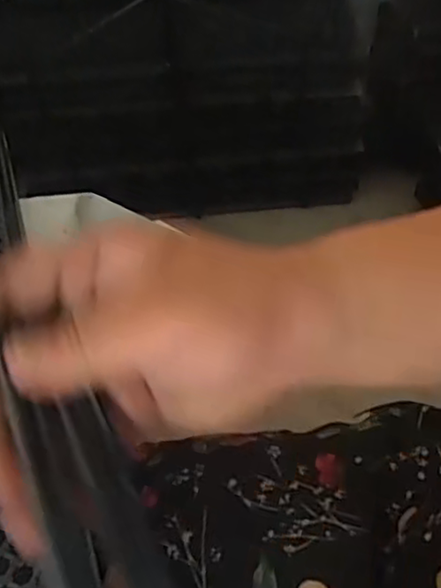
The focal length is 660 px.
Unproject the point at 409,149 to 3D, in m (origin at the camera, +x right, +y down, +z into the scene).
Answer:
(0.330, -0.251, 1.124)

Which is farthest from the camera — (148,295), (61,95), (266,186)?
(266,186)

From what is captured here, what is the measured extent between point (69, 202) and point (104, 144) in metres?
0.597

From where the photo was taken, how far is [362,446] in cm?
42.4

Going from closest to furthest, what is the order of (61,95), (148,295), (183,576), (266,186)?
(148,295) < (183,576) < (61,95) < (266,186)

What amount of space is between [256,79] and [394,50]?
0.236m

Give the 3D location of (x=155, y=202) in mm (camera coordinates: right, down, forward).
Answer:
(-117, -168, 1185)

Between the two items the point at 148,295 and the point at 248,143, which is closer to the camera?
the point at 148,295

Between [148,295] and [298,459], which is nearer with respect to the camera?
[148,295]

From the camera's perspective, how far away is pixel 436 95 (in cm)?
105.9

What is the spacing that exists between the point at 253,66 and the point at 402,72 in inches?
10.29

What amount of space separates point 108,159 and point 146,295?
3.065ft

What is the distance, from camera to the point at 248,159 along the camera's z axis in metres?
1.115

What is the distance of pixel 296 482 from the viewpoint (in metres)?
0.413

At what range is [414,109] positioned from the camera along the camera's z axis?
107.4 centimetres

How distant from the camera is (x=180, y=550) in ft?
1.329

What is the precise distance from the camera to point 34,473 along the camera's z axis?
226mm

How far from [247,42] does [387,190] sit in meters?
0.409

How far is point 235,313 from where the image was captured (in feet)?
0.759

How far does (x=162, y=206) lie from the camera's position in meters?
1.194

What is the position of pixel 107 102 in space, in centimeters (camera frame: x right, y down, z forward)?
(-18.1, -30.7, 102.7)

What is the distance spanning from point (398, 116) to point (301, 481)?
0.830 metres

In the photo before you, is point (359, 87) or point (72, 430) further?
point (359, 87)
